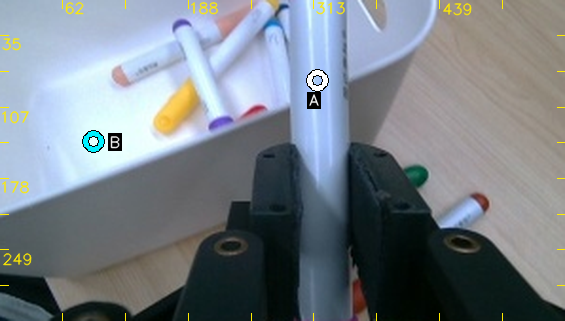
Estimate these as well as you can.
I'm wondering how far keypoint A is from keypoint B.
254 mm
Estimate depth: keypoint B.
304 mm
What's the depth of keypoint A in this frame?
97 mm
